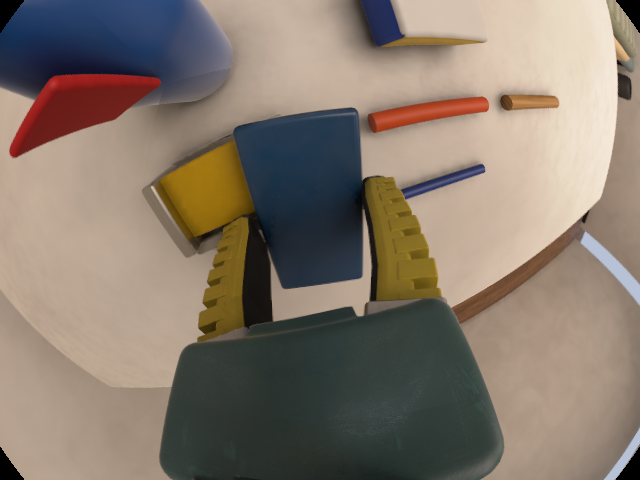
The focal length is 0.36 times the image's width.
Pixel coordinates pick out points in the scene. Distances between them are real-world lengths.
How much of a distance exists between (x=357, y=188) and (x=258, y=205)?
5.8 centimetres

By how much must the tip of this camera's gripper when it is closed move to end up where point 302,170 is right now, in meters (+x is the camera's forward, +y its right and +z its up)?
(-0.022, -0.004, 0.024)

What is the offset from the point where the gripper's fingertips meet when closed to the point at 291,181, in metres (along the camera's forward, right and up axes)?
(-0.018, -0.010, 0.019)

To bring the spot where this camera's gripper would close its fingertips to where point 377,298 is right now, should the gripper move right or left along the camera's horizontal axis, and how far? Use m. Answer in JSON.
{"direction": "right", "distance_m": 0.023}

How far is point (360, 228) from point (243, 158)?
0.272 feet

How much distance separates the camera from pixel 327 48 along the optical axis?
138mm

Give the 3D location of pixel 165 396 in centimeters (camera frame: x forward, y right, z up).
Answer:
(73.9, -73.9, -74.8)

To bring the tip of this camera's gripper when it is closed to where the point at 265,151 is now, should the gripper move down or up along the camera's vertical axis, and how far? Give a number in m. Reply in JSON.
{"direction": "up", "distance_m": 0.032}

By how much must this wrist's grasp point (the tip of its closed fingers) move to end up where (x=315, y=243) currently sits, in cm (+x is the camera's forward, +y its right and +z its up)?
(1.0, 0.3, -1.5)

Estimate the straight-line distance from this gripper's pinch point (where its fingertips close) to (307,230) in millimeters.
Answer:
8

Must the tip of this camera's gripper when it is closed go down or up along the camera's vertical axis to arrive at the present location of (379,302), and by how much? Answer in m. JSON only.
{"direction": "down", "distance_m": 0.031}

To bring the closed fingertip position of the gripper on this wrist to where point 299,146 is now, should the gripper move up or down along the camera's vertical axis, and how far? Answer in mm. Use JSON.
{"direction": "up", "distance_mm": 34}

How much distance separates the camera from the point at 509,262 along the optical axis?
0.372 metres

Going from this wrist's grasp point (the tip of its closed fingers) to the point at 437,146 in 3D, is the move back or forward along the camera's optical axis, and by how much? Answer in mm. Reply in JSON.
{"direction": "forward", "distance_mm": 64}

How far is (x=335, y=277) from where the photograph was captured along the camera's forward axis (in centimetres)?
17.3

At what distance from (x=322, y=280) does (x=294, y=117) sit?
117 millimetres

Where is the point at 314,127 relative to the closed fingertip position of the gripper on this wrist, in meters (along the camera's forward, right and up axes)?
(-0.036, 0.003, 0.042)

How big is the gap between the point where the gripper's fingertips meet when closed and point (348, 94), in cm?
11.5

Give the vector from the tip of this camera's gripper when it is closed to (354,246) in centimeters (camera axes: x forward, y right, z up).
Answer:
(1.5, 2.9, -1.8)

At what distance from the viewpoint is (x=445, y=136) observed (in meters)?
0.199
